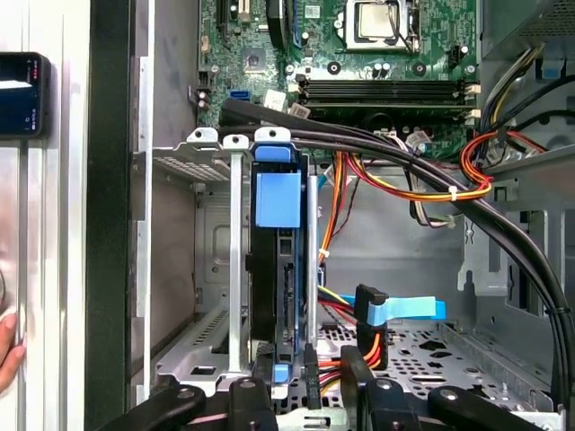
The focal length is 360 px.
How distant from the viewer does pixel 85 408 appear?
156 mm

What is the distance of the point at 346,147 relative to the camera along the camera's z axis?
9.72 inches

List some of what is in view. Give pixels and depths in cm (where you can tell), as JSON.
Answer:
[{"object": "open computer case", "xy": [108, 225], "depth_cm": 15.6}, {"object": "silver drive cage", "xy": [234, 269], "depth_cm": 17.5}, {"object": "blue data cable", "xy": [410, 310]}, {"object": "disk", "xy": [273, 269], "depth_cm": 17.5}, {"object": "motherboard", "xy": [360, 54], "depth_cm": 31.2}]

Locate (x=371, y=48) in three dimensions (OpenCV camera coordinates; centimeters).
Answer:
(7.3, -14.9, 30.8)

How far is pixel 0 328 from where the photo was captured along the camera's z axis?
326 millimetres

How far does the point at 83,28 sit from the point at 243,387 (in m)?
0.374

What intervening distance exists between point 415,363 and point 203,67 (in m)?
0.294

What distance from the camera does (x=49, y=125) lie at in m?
0.335

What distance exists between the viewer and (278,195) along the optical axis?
17.1 centimetres

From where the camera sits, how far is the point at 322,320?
32.4 cm

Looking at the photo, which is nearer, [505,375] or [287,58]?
[505,375]

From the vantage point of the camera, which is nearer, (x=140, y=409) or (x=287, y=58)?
(x=140, y=409)

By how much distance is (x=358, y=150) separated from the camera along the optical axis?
0.249 metres

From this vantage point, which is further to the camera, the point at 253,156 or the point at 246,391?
the point at 253,156

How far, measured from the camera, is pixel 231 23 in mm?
314

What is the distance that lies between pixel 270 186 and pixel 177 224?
0.437ft

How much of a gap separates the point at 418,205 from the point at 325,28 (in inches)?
7.04

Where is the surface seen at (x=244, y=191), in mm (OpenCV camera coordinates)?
(-22, -14, 178)
